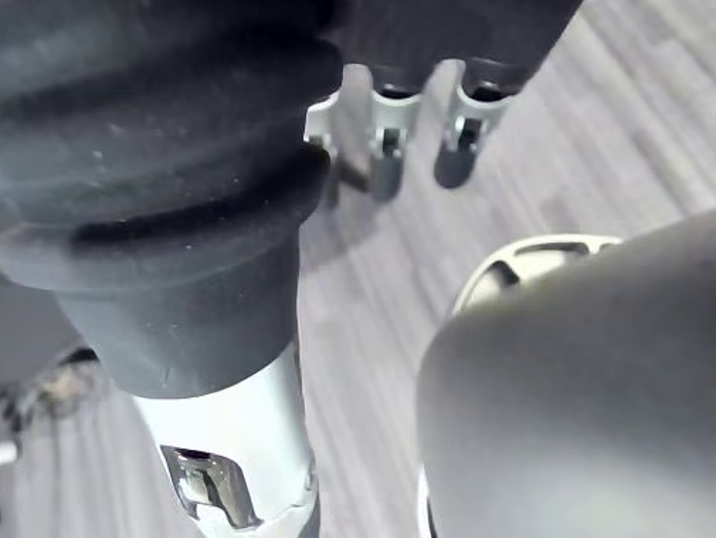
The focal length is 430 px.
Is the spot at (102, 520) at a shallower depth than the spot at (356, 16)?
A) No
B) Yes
A) No
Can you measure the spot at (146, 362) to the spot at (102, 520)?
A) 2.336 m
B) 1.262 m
B) 1.262 m
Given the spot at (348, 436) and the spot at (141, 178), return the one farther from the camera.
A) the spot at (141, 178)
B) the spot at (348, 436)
B) the spot at (348, 436)
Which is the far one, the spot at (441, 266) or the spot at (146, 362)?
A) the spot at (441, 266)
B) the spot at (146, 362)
A) the spot at (441, 266)
